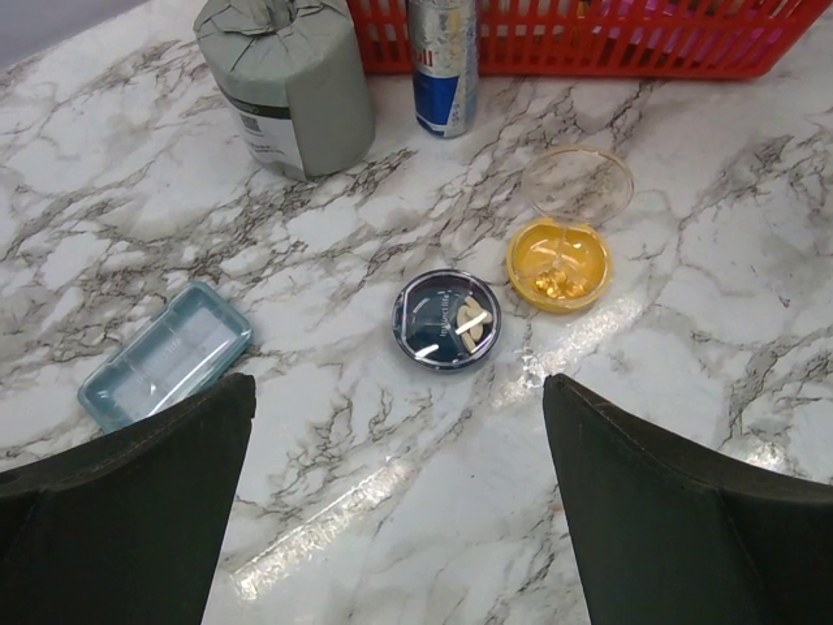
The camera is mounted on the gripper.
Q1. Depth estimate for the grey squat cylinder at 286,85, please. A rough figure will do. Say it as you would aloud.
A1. thirty-three centimetres

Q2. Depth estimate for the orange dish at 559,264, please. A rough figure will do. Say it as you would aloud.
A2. thirty-seven centimetres

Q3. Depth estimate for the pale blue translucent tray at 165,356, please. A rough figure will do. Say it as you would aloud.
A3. thirty-six centimetres

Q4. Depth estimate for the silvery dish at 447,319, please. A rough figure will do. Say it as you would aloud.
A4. thirty-five centimetres

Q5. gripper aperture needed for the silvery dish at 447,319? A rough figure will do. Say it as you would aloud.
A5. seven centimetres

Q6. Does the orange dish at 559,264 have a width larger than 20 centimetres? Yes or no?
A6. no

